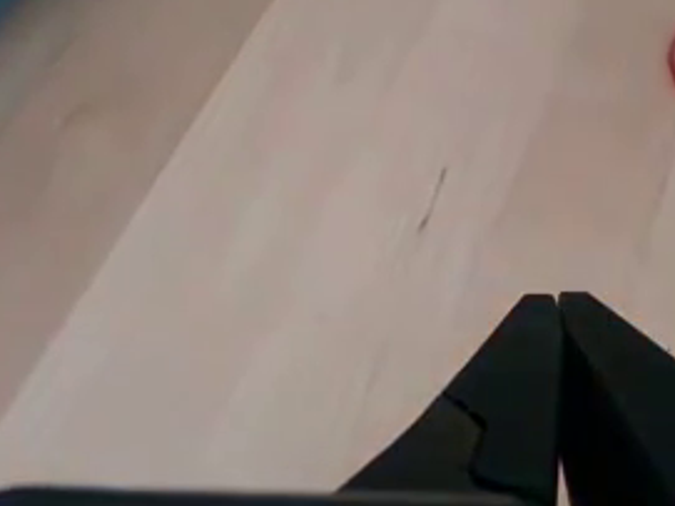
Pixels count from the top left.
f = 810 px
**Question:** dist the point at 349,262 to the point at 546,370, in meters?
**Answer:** 0.155 m.

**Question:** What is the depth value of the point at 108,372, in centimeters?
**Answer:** 22.0 cm.

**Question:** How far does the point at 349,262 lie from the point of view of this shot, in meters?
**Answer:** 0.234 m.

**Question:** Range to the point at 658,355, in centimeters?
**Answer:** 8.2 cm.

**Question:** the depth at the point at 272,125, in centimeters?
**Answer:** 24.7 cm.

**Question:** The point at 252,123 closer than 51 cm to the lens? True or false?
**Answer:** True.

